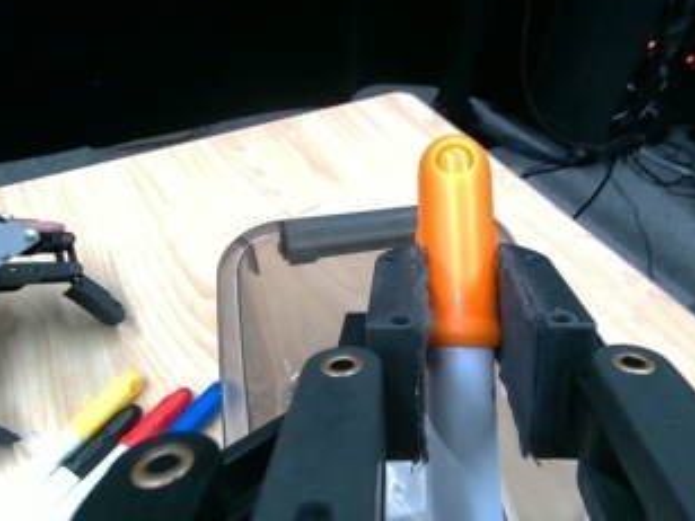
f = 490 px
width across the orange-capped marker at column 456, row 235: 1.8 centimeters
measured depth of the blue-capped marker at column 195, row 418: 30.5 centimeters
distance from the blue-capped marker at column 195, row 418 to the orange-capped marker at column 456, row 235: 26.8 centimeters
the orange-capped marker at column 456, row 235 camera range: 10.8 centimeters
